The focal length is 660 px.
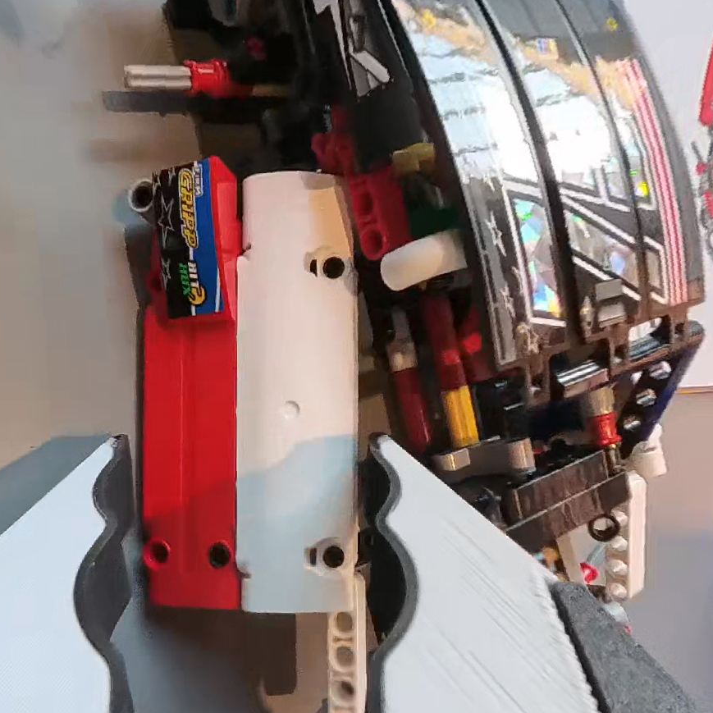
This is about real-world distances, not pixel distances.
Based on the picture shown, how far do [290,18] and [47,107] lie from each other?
0.188 feet

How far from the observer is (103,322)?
0.15 metres

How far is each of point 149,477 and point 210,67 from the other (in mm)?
94

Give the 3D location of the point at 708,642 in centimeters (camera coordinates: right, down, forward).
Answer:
(15.3, 13.0, 29.8)

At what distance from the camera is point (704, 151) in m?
0.34

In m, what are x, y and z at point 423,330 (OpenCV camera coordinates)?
(0.013, -0.003, 0.156)

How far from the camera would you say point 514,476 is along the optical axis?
0.16m

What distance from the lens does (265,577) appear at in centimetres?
13.6

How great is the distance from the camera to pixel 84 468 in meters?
0.11

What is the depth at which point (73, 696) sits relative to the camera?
6.5cm

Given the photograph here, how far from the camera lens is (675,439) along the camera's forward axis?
303 mm

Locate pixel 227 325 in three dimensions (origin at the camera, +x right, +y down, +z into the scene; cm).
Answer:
(-3.0, -0.5, 14.9)

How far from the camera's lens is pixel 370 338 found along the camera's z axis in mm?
181

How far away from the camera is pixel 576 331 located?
0.15 meters
